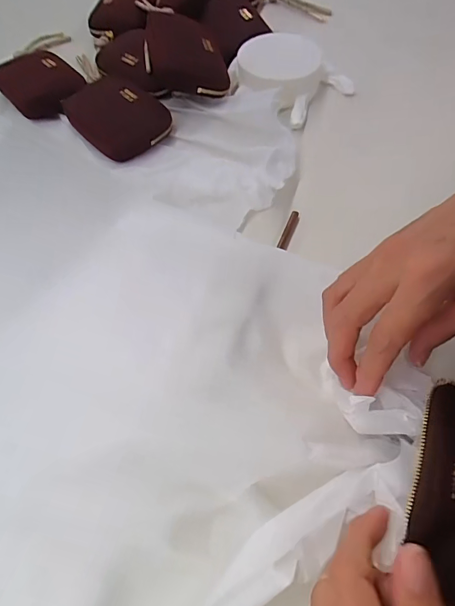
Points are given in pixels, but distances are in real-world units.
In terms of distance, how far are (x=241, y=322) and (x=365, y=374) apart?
0.328 feet

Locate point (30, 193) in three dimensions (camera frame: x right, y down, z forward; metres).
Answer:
(-0.194, -0.108, 0.393)

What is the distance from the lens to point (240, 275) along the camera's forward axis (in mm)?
318

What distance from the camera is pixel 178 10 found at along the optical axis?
475 millimetres

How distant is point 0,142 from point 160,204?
0.729 ft

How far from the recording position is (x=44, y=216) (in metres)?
0.375

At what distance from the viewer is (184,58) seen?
431 mm

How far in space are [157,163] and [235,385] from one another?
25.1 cm

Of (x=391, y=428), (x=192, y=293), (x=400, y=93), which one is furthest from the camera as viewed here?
(x=400, y=93)

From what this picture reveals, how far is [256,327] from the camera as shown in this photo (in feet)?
0.995

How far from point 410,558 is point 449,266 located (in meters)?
0.136

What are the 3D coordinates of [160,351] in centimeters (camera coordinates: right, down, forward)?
(-4.8, 3.5, 28.7)

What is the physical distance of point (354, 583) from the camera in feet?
0.533

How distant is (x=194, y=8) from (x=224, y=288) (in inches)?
15.12

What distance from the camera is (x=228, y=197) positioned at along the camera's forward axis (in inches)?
14.97

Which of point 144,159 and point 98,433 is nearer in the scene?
point 98,433

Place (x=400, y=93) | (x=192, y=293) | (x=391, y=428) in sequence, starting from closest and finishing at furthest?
(x=391, y=428) → (x=192, y=293) → (x=400, y=93)

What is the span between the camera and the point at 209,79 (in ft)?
1.397

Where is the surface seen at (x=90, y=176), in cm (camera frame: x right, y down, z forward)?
(-13.6, -12.6, 39.7)

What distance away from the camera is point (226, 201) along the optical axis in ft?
1.241

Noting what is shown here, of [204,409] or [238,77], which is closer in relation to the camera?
[204,409]

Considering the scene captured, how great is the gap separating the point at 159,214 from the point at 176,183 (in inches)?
2.30

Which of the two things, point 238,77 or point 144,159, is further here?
point 238,77
